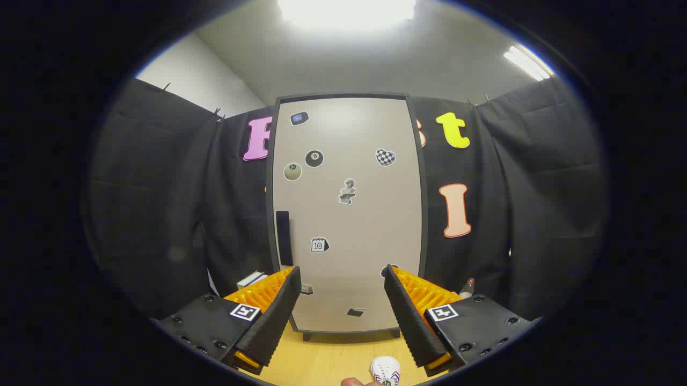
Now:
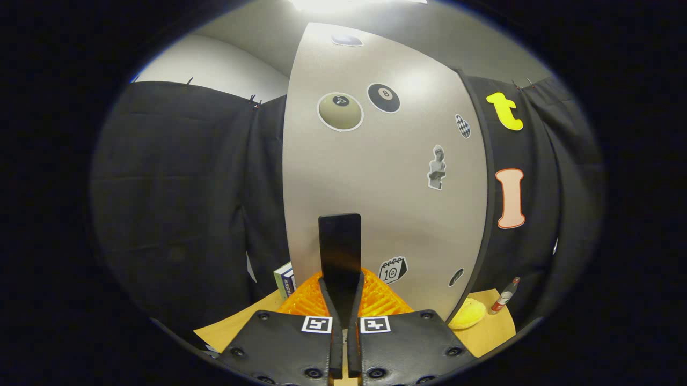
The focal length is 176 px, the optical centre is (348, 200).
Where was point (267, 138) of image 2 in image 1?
[230, 158]
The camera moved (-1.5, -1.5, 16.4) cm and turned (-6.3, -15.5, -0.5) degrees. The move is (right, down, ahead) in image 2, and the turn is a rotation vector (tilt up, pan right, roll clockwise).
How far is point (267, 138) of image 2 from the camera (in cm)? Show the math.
Same point in image 1: (230, 158)
Lens distortion: too large to triangulate
Estimated depth: about 87.5 cm
